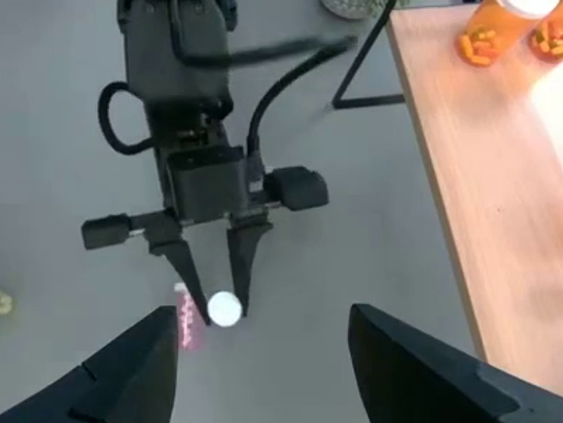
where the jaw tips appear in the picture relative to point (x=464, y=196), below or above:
Below.
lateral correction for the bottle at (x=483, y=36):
Right.
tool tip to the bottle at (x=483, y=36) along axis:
30.3 centimetres.
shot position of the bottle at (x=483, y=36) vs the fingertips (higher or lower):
Higher.
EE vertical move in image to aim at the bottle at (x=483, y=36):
Up.
